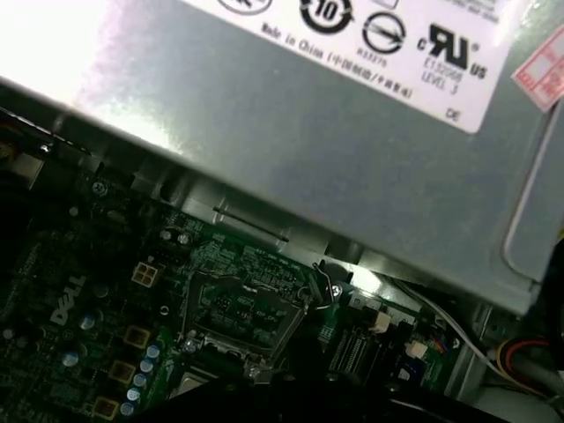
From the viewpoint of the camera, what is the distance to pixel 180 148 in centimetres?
4.3

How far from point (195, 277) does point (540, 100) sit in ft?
0.537

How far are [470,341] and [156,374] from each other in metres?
0.164

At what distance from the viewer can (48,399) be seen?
0.563ft

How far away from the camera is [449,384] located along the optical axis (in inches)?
7.71

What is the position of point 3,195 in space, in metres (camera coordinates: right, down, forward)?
(-0.115, -0.008, 0.142)

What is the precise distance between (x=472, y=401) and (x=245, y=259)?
0.154 m

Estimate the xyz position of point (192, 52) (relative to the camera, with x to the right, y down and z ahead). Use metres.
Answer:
(-0.011, -0.021, 0.044)

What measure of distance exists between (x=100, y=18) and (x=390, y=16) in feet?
0.123

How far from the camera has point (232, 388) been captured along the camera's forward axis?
99 millimetres

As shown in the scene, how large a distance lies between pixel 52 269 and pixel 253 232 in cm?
10.4

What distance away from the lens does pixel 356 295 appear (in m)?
0.188

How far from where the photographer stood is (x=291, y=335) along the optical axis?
0.184 meters

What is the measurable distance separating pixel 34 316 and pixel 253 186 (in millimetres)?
185

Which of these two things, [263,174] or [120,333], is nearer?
[263,174]

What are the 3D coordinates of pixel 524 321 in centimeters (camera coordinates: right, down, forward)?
(14.1, 6.1, 20.0)

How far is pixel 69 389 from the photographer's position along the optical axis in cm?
17.3

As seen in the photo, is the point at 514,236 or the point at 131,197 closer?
the point at 514,236

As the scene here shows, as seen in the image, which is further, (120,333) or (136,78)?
(120,333)

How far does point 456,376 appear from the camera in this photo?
0.196 m

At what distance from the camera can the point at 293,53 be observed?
4.5cm
